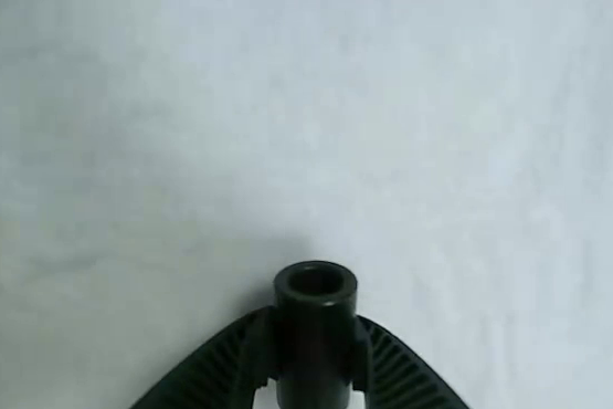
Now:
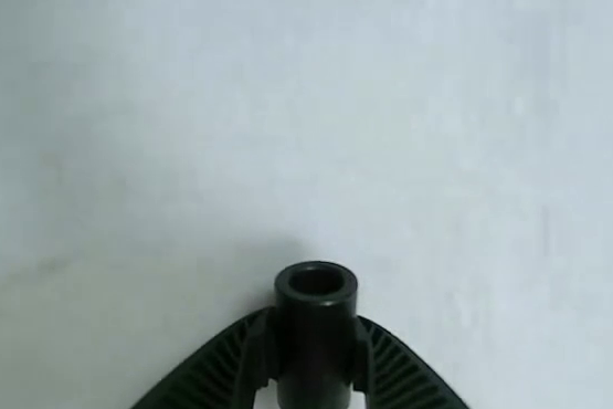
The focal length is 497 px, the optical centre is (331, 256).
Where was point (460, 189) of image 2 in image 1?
[515, 227]
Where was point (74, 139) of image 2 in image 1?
[133, 127]
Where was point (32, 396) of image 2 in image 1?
[56, 383]
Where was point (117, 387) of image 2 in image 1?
[145, 384]
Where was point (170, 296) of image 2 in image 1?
[211, 299]
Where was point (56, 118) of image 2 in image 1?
[117, 103]
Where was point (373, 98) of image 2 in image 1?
[443, 126]
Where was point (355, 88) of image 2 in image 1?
[425, 113]
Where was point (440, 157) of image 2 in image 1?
[500, 193]
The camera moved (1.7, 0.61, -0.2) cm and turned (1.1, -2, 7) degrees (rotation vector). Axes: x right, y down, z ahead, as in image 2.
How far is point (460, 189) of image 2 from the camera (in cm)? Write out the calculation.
Match in image 1: (515, 227)
Lens distortion: small
Corrected for the turn = (515, 227) rotated by (-1.1, 2, -7) degrees = (530, 213)
Disparity in x = 530 - 460 = 70 px
Pixels from centre = 530 - 331 = 199 px
Depth = (focal length * move right - pixels from centre * move ahead) / disparity = (497 * 1.7 - 199 * (-0.2)) / 70 = (844.9 - (-39.8)) / 70 = 884.7 / 70 = 12.6 cm
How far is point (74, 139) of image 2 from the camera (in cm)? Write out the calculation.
Match in image 1: (133, 127)
Lens distortion: small
Corrected for the turn = (133, 127) rotated by (-1.1, 2, -7) degrees = (140, 162)
Disparity in x = 140 - 74 = 66 px
Pixels from centre = 140 - 331 = -191 px
Depth = (focal length * move right - pixels from centre * move ahead) / disparity = (497 * 1.7 - (-191) * (-0.2)) / 66 = (844.9 - 38.2) / 66 = 806.7 / 66 = 12.2 cm
